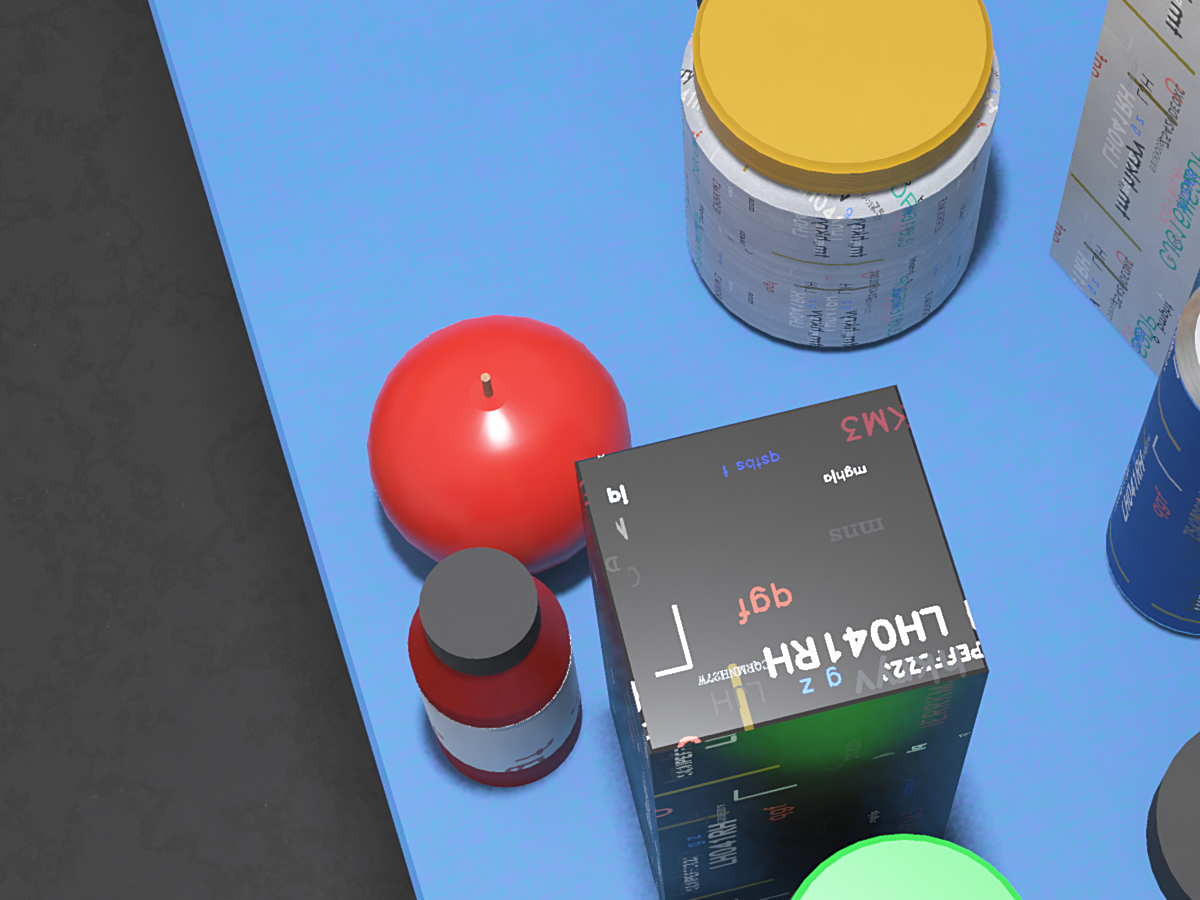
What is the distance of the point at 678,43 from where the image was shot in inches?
31.59

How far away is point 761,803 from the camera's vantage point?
580 mm

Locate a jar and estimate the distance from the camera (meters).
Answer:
(836, 159), 0.663 meters

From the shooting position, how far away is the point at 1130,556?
693 mm

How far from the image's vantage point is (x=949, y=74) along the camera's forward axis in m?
0.672

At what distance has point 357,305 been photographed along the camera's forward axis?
0.769m

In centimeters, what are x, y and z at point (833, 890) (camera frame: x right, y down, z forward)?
(5.4, 10.2, 58.1)

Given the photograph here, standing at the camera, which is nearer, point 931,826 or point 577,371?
point 931,826

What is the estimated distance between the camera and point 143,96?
180.7 centimetres

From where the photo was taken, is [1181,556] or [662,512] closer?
[662,512]

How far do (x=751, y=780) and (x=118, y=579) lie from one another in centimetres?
114.7

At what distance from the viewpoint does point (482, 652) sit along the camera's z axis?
62.5cm

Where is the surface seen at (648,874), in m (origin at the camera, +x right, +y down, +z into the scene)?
(0.013, 0.117, 0.691)

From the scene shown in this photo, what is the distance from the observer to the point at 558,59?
31.58 inches

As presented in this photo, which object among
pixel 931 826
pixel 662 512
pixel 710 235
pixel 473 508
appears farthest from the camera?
pixel 710 235

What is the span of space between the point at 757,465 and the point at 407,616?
0.662ft

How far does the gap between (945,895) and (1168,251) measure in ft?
0.686

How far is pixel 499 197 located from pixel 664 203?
0.052m
